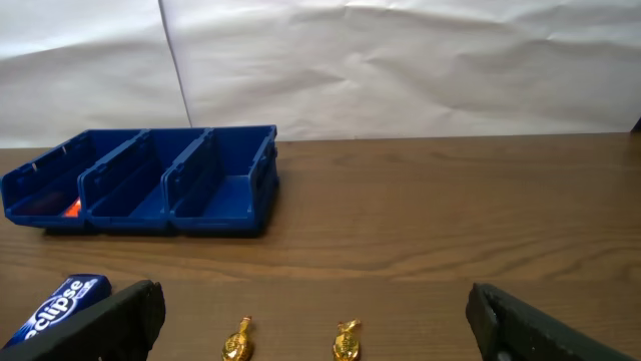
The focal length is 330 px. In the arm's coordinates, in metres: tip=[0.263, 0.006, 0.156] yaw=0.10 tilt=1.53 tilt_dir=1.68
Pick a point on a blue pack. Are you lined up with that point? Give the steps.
Blue pack: at (51, 307)
Spot straight below the gripper: below the image
Error right in the image: about -0.238 m
Error up in the image: about 0.108 m
Image right, in the arm's axes = (cos(yaw), sin(yaw)) = (cos(0.10), sin(0.10)) = (0.995, 0.100)
Image up, in the arm's axes = (-sin(yaw), cos(yaw)) = (-0.100, 0.995)
Move = error right * image right + error up * image up = -0.238 * (0.995, 0.100) + 0.108 * (-0.100, 0.995) = (-0.248, 0.084) m
Target = tip + move = (0.263, 0.006) + (-0.248, 0.084) = (0.015, 0.090) m
Distance to move = sqrt((-0.248)^2 + 0.084^2) = 0.262 m
Lined up (within 0.02 m)? 0.262 >= 0.02, so no
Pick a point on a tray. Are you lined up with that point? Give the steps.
Tray: at (224, 201)
Spot straight below the gripper: below the image
Error right in the image: about -0.146 m
Error up in the image: about 0.301 m
Image right, in the arm's axes = (cos(yaw), sin(yaw)) = (cos(0.10), sin(0.10)) = (0.995, 0.100)
Image up, in the arm's axes = (-sin(yaw), cos(yaw)) = (-0.100, 0.995)
Move = error right * image right + error up * image up = -0.146 * (0.995, 0.100) + 0.301 * (-0.100, 0.995) = (-0.175, 0.285) m
Target = tip + move = (0.263, 0.006) + (-0.175, 0.285) = (0.088, 0.291) m
Distance to move = sqrt((-0.175)^2 + 0.285^2) = 0.334 m
Lined up (within 0.02 m)? 0.334 >= 0.02, so no
